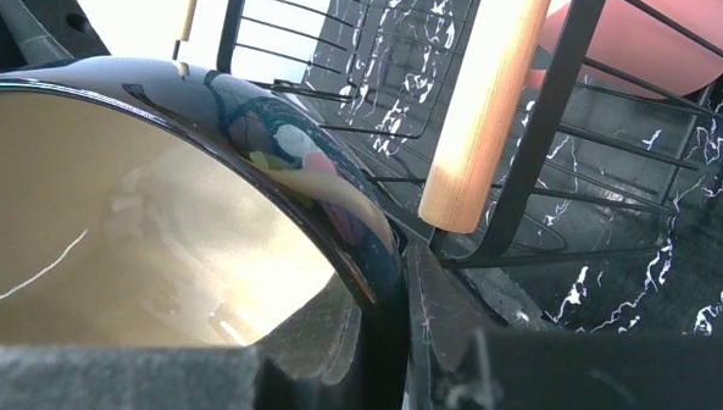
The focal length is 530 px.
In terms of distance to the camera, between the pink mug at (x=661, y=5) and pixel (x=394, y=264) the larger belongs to the pink mug at (x=661, y=5).
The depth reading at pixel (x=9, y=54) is 0.199 m.
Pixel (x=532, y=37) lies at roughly 0.140 m from the camera.
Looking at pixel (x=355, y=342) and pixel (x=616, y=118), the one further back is pixel (x=616, y=118).
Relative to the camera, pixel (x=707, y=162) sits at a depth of 0.269 m.
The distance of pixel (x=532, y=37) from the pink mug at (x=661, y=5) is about 0.107 m.
